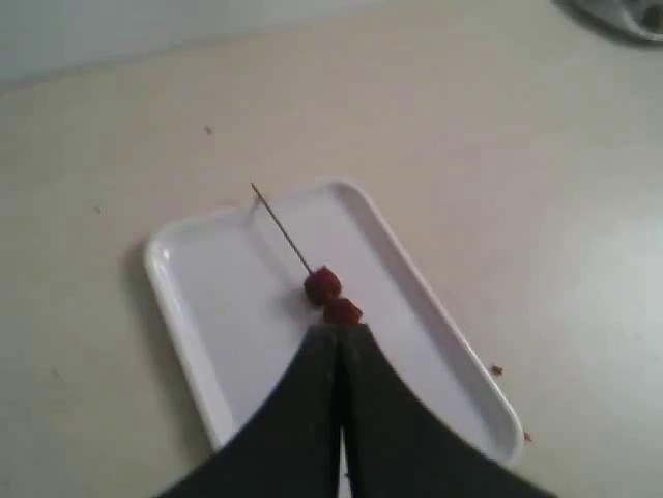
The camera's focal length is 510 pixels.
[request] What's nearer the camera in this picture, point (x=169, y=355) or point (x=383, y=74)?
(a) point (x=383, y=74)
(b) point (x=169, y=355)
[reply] (b) point (x=169, y=355)
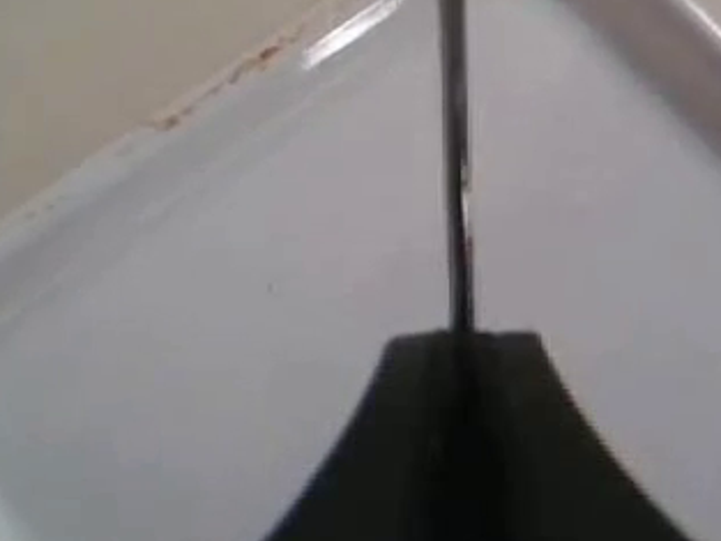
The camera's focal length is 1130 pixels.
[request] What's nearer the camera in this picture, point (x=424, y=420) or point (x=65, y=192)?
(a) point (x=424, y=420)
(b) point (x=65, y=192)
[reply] (a) point (x=424, y=420)
